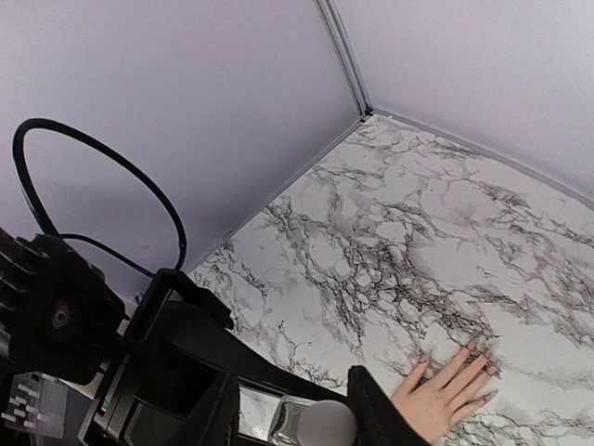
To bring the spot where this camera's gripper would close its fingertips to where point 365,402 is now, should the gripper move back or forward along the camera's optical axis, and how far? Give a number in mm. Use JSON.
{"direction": "back", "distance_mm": 21}

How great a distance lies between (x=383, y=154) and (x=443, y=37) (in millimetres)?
272

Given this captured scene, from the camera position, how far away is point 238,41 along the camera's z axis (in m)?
0.56

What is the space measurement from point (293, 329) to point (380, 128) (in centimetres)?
48.4

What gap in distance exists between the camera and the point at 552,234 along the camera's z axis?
37.9 centimetres

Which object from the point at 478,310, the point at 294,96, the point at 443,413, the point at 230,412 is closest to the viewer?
the point at 230,412

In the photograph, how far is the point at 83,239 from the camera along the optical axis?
547 mm

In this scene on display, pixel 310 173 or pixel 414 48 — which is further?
pixel 310 173

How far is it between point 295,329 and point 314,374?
83 mm

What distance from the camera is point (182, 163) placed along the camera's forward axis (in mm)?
608

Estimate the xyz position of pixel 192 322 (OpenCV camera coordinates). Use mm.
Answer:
(-41, 44, 128)

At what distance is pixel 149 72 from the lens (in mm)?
495

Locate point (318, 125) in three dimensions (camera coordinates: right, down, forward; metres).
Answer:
(0.073, -0.229, 0.753)

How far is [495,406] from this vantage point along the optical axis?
0.29 m

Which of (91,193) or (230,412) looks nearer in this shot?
(230,412)

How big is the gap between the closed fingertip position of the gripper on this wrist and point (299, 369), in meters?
0.38

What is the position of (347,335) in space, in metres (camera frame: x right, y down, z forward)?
(0.086, 0.168, 0.441)

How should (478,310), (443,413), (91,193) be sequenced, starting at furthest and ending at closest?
(91,193)
(478,310)
(443,413)

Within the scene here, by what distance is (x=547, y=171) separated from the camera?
1.461 ft

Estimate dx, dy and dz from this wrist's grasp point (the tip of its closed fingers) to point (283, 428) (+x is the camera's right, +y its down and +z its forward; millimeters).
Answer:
(-3, 23, 5)

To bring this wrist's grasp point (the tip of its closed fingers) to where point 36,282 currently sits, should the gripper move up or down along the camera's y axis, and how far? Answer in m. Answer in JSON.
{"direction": "up", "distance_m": 0.036}

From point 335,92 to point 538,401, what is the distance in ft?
2.43

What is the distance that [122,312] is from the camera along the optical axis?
0.10 meters

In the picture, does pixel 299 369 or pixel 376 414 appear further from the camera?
pixel 299 369

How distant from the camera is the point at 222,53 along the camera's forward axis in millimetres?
552

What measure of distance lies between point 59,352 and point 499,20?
58.1cm

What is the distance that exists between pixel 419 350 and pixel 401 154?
15.47 inches
